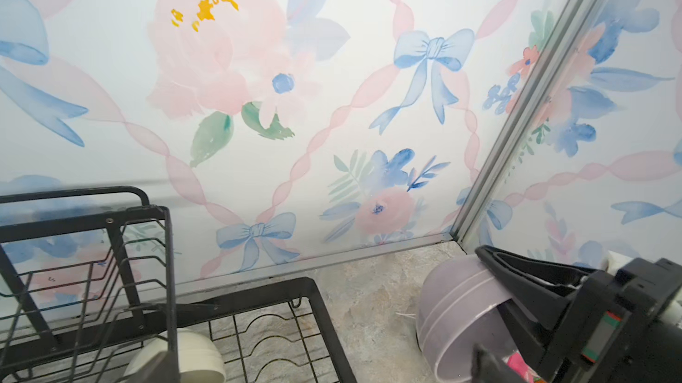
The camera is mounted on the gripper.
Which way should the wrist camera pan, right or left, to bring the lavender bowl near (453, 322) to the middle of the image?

Right

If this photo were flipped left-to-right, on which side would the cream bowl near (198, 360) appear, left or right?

Right

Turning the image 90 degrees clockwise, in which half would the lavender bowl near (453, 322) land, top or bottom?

Bottom

